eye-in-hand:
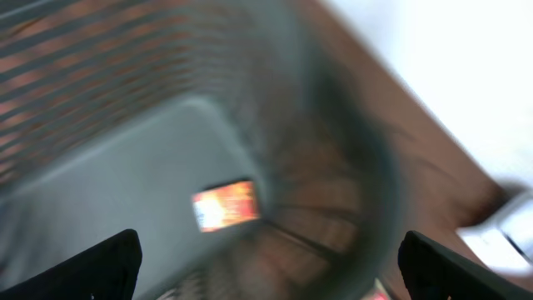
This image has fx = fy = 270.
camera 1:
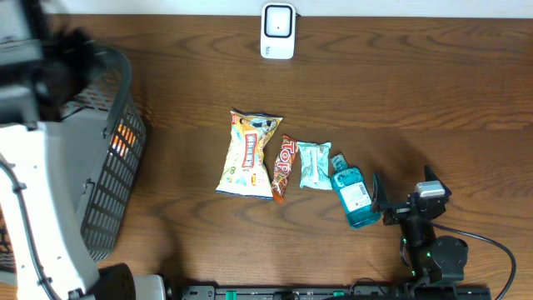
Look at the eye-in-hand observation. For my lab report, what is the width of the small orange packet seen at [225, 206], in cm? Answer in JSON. {"result_cm": 5.8}
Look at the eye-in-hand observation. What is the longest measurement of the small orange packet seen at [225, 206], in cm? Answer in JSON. {"result_cm": 8.8}
